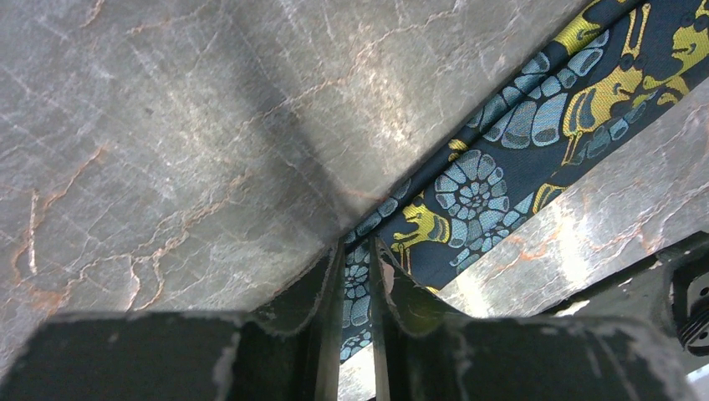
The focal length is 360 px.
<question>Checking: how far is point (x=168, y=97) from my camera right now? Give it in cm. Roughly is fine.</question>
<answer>It's roughly 12 centimetres from the lens.</answer>
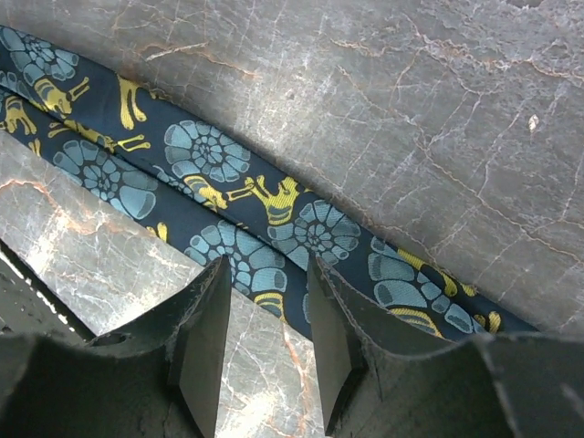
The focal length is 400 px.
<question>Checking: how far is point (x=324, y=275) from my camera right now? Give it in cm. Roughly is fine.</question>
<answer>It's roughly 12 centimetres from the lens.</answer>
